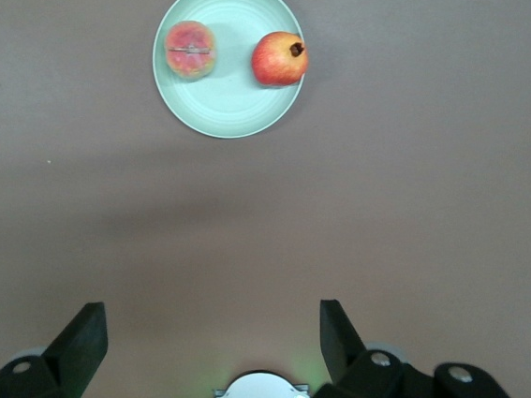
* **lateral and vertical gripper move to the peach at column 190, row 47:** 5 centimeters to the left, 19 centimeters up.
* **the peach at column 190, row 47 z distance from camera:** 49 centimeters.
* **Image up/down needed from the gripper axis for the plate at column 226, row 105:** Up.
